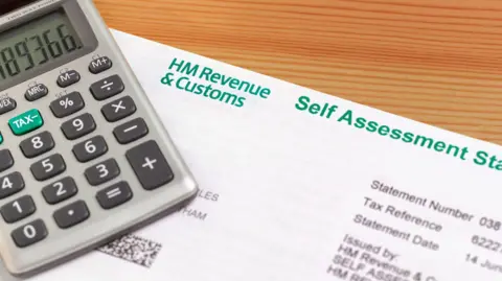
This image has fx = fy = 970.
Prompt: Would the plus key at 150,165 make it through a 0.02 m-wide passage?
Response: yes

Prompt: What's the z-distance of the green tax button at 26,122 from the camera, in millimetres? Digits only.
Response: 284

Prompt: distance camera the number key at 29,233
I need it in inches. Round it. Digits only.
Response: 11

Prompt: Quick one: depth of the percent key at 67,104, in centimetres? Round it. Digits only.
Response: 29

